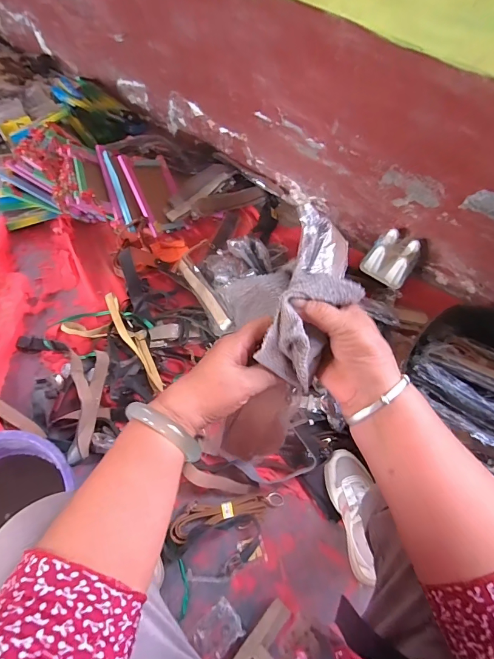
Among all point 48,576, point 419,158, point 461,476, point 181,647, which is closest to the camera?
point 48,576

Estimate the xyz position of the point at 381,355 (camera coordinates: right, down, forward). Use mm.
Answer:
(113, 22, 311)

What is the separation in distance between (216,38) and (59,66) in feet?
2.644

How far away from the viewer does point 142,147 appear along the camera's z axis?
1098mm

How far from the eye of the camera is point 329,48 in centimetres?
78.8

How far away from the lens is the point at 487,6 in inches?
24.31

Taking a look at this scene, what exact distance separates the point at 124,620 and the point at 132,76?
1450mm

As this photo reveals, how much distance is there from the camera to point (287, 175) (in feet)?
3.640

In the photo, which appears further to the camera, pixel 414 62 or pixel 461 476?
pixel 414 62

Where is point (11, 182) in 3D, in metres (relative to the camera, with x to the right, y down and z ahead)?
(-0.649, -0.405, 1.016)

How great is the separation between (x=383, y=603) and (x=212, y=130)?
1.221 metres

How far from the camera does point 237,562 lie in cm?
70.9

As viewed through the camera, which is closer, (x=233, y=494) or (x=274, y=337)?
(x=274, y=337)

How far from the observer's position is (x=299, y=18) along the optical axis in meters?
0.783

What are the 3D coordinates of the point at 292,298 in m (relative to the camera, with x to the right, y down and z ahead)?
(0.039, -0.027, 0.316)

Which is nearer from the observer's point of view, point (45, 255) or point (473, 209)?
point (473, 209)

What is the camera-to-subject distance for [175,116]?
4.022ft

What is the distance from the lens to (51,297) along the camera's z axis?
97.8 centimetres

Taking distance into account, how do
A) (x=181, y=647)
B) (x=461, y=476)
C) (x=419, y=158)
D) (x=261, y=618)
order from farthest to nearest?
1. (x=419, y=158)
2. (x=261, y=618)
3. (x=181, y=647)
4. (x=461, y=476)

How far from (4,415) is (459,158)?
1.120m

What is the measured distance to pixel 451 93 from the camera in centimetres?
70.4

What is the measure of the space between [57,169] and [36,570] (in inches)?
39.85

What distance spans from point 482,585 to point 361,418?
0.140 m
